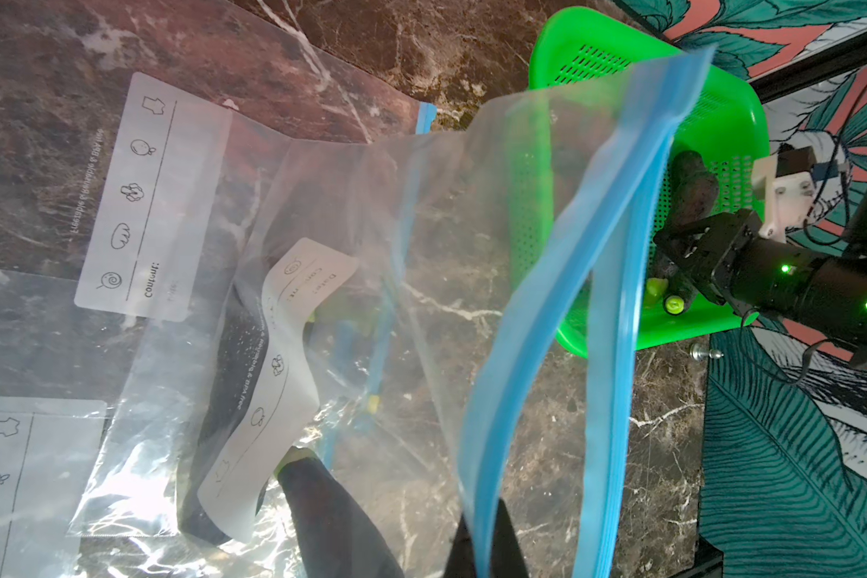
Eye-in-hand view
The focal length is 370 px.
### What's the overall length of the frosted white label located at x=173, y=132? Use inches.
5.4

